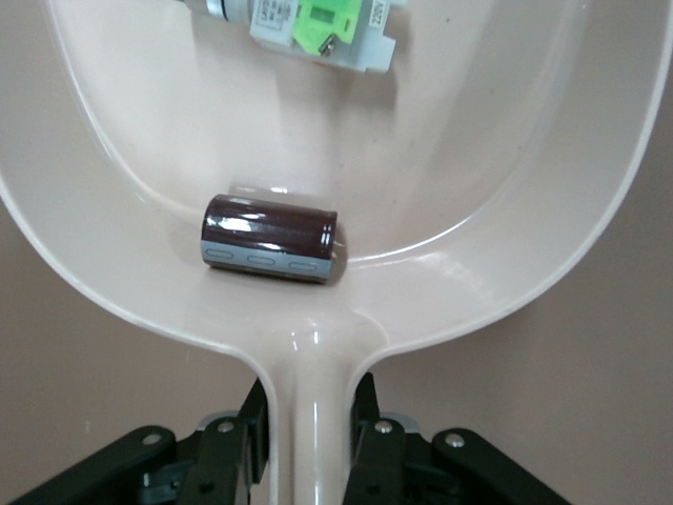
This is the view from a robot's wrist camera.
Let me know the depth of point [33, 329]. (Unit: centimetres) Leave out the unit.
33.2
Out of point [623, 287] and point [225, 426], which is closer in?
point [225, 426]
How far do you reckon point [611, 435] is from point [320, 94], in centimetres? Leave out the unit.
30.0
Work out how far point [611, 435] is from the camera's viewpoint. (Unit: centimetres) Leave out the unit.
28.4
Let me know the depth of point [194, 227]. (Unit: centimetres) Leave out the unit.
18.8
What distance separates point [589, 236] from the camera, in centimetres? Leave out the unit.
14.1
